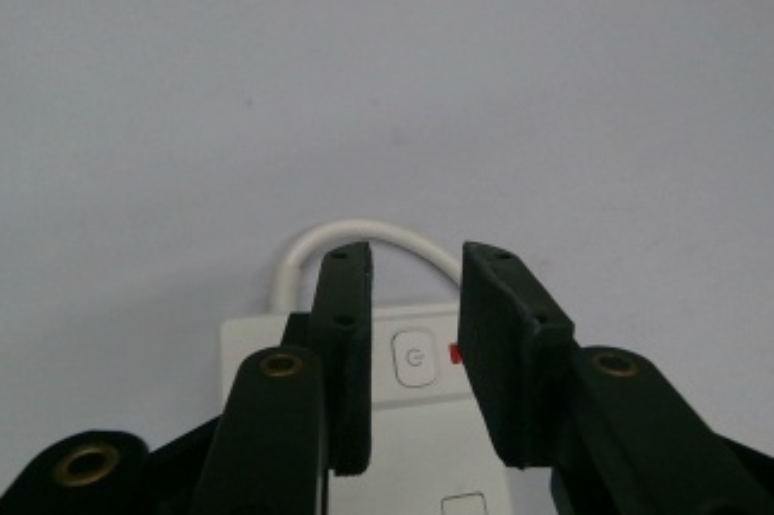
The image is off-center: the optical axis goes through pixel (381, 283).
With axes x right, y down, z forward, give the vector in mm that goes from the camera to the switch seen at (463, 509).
(24, 67, 154)
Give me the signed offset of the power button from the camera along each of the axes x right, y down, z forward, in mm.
(10, 21, 165)
